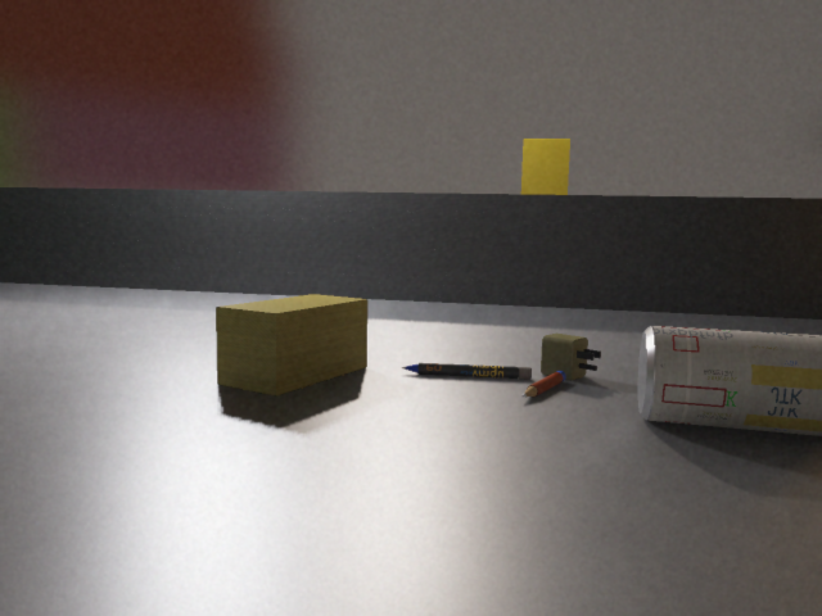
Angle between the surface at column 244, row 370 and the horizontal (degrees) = 90
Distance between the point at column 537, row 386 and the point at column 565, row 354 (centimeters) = 7.1
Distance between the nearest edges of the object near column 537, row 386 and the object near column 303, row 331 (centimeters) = 15.8
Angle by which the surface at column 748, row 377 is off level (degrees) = 76
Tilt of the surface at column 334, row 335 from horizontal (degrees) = 90
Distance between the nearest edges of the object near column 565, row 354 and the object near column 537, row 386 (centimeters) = 0.6
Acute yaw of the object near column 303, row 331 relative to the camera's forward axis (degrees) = 30
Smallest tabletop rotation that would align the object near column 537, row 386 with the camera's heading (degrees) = 32
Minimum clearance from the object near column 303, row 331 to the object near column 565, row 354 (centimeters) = 15.8
